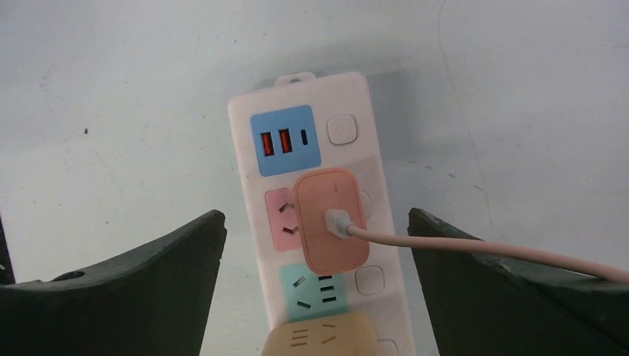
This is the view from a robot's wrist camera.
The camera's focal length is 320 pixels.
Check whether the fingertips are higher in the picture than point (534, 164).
No.
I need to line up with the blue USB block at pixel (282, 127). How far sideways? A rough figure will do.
0.02 m to the left to line up with the blue USB block at pixel (282, 127).
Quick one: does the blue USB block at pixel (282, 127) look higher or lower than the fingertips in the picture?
In the picture, the blue USB block at pixel (282, 127) appears higher than the fingertips.
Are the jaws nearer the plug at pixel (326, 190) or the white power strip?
The closer one is the plug.
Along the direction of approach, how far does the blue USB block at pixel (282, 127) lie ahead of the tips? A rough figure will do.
Something like 0.05 m.
